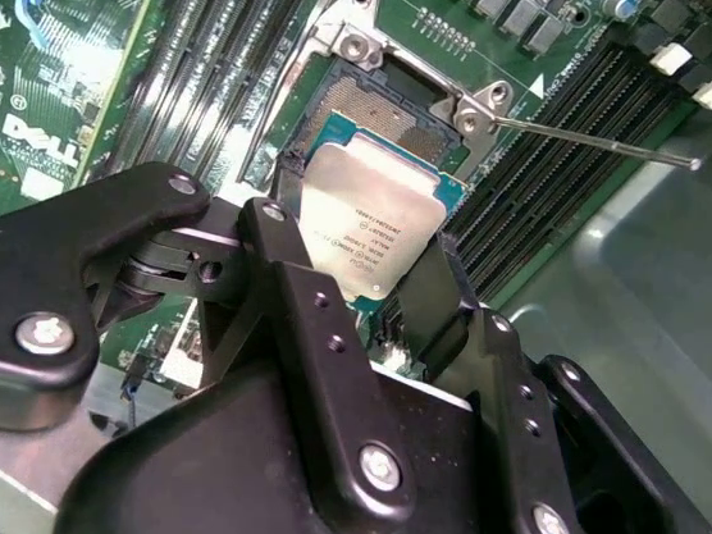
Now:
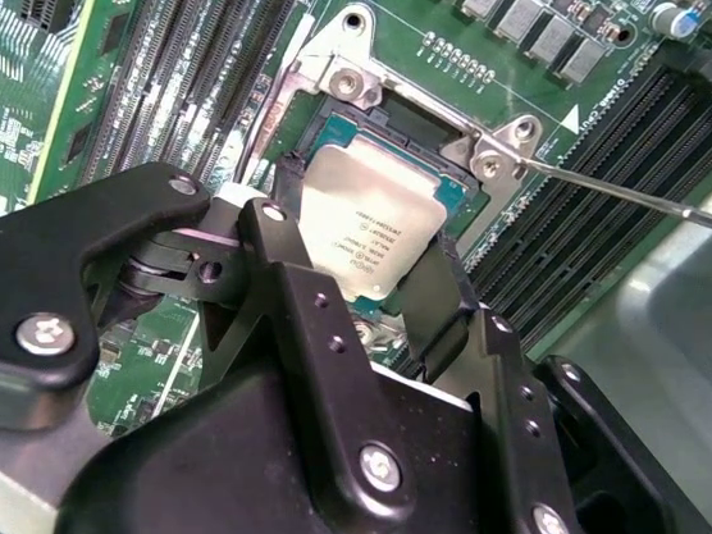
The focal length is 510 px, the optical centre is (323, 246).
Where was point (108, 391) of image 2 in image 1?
[132, 320]
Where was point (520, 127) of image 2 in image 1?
[495, 91]
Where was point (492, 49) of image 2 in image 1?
[473, 24]
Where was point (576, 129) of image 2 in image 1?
[542, 95]
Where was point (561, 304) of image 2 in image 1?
[528, 248]
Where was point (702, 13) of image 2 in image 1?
[641, 0]
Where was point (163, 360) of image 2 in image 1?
hidden
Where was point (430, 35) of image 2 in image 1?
[424, 10]
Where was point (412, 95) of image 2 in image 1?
[408, 59]
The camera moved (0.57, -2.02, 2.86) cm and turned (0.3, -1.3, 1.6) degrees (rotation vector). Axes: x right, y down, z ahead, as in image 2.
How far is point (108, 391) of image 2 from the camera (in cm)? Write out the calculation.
Match in image 1: (132, 320)
Lens distortion: small
Without the rotation = (132, 320) rotated by (-0.3, 1.3, -1.6) degrees = (147, 327)
Parallax in y = 327 - 391 = -64 px
Pixels from centre = 327 - 246 = 81 px
Depth = (focal length * move down - pixels from centre * move ahead) / parallax = (510 * (-2.02) - 81 * 2.86) / (-64) = (-1030.2 - 231.66) / (-64) = -1261.86 / (-64) = 19.7 cm
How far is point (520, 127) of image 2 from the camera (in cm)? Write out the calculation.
Match in image 1: (495, 91)
Lens distortion: small
Without the rotation = (495, 91) rotated by (-0.3, 1.3, -1.6) degrees = (503, 88)
Parallax in y = 88 - 127 = -39 px
Pixels from centre = 88 - 246 = -158 px
Depth = (focal length * move down - pixels from centre * move ahead) / parallax = (510 * (-2.02) - (-158) * 2.86) / (-39) = (-1030.2 - (-451.88)) / (-39) = -578.32 / (-39) = 14.8 cm
